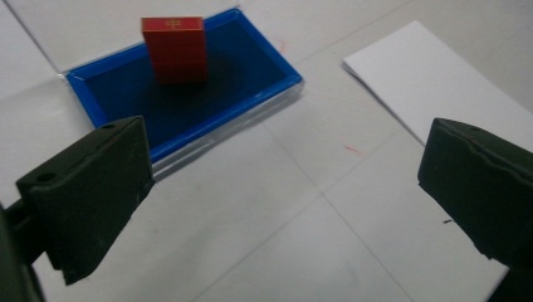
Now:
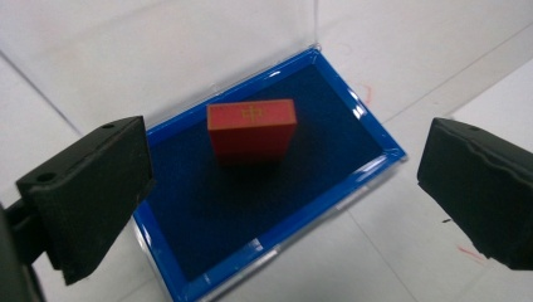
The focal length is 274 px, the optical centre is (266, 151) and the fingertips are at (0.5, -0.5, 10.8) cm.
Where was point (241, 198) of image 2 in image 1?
[176, 105]
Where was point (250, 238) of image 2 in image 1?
[181, 131]
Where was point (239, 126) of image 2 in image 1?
[163, 30]
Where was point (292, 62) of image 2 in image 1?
[219, 17]
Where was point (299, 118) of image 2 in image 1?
[223, 54]
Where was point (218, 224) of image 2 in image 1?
[156, 122]
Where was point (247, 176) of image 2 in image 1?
[180, 92]
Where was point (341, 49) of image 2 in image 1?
[262, 15]
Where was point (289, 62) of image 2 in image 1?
[217, 16]
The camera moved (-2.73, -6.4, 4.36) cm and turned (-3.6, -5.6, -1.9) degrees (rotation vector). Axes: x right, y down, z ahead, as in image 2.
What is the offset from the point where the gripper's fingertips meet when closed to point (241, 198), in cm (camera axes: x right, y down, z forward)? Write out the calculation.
Same point in image 1: (176, 105)
Lens distortion: small
With the camera's turn undone = (176, 105) rotated by (3.6, 5.6, 1.9) degrees = (206, 86)
Parallax in y = 86 - 198 = -112 px
Pixels from centre = 86 - 151 = -65 px
Depth = (focal length * move down - pixels from centre * move ahead) / parallax = (274 * (-6.4) - (-65) * 4.36) / (-112) = (-1753.6 - (-283.4)) / (-112) = -1470.2 / (-112) = 13.1 cm
Right of the camera = (x - centre x) * depth / focal length = (241 - 266) * 13.1 / 274 = -1.2 cm
Down from the camera = (y - centre y) * depth / focal length = (198 - 151) * 13.1 / 274 = 2.2 cm
From the fingertips = (right, down, depth) - fingertips = (-1.2, 2.2, 13.1) - (0.5, -0.5, 10.8) = (-1.7, 2.7, 2.3) cm
Between the fingers? no
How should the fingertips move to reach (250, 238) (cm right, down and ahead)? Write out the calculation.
Same point in image 1: (181, 131)
Lens distortion: small
With the camera's turn undone = (181, 131) rotated by (3.6, 5.6, 1.9) degrees = (210, 112)
Parallax in y = 112 - 238 = -126 px
Pixels from centre = 112 - 151 = -39 px
Depth = (focal length * move down - pixels from centre * move ahead) / parallax = (274 * (-6.4) - (-39) * 4.36) / (-126) = (-1753.6 - (-170.04)) / (-126) = -1583.56 / (-126) = 12.6 cm
Right of the camera = (x - centre x) * depth / focal length = (250 - 266) * 12.6 / 274 = -0.7 cm
Down from the camera = (y - centre y) * depth / focal length = (238 - 151) * 12.6 / 274 = 4.0 cm
From the fingertips = (right, down, depth) - fingertips = (-0.7, 4.0, 12.6) - (0.5, -0.5, 10.8) = (-1.2, 4.5, 1.8) cm
Between the fingers? no
